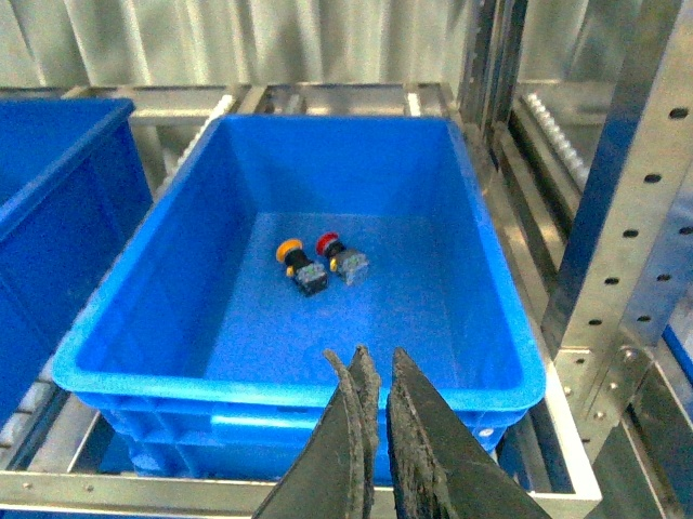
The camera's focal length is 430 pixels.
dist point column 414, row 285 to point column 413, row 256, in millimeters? approx 60 millimeters
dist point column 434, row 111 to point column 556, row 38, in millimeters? approx 363 millimeters
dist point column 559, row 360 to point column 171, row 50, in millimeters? approx 1269 millimeters
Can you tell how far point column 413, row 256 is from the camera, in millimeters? About 624 millimeters from the camera.
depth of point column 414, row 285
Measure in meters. Roughly 0.580 meters.
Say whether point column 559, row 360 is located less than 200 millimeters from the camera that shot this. no
